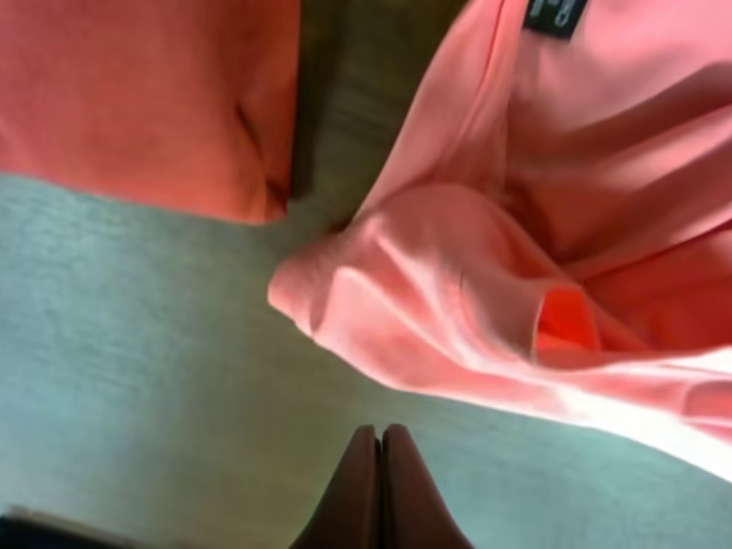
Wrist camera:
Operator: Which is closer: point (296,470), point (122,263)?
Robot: point (122,263)
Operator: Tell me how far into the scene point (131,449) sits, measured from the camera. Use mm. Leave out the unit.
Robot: 249
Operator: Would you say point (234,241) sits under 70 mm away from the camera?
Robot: No.
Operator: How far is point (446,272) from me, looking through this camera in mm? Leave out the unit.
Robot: 109
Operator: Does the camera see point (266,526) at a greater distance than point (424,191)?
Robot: Yes.
